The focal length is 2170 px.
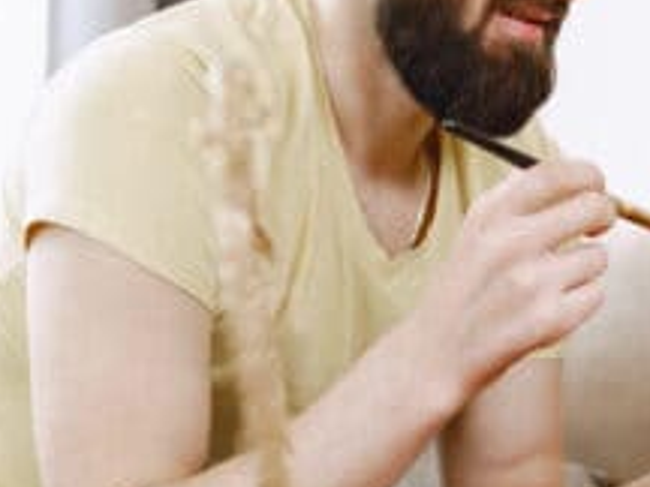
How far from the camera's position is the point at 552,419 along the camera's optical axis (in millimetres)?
1771

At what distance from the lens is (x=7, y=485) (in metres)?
1.63

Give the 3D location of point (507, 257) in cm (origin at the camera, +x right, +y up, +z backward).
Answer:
(11, -1, -136)

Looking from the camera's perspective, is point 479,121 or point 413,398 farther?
point 479,121

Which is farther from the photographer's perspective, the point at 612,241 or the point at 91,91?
the point at 612,241

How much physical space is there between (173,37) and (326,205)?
174 millimetres

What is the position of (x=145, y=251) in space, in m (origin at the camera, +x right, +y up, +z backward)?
(-0.12, -0.01, -1.47)

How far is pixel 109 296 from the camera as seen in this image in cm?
147

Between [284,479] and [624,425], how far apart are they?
1.89m

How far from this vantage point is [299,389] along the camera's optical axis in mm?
1665

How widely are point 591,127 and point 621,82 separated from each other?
0.27ft

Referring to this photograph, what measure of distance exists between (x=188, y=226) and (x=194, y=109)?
4.6 inches

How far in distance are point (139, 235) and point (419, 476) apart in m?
0.90

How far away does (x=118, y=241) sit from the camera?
1473 millimetres

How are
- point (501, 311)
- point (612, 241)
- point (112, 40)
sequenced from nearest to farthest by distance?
1. point (501, 311)
2. point (112, 40)
3. point (612, 241)

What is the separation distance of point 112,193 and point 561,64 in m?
1.79

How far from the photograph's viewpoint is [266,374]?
0.60 m

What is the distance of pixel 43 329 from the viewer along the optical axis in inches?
58.2

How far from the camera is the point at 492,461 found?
175 centimetres

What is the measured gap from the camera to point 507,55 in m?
1.69

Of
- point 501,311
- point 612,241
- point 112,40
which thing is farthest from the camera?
point 612,241

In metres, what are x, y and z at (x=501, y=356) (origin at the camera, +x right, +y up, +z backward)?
(0.11, -0.07, -1.38)

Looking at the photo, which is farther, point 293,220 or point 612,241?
point 612,241
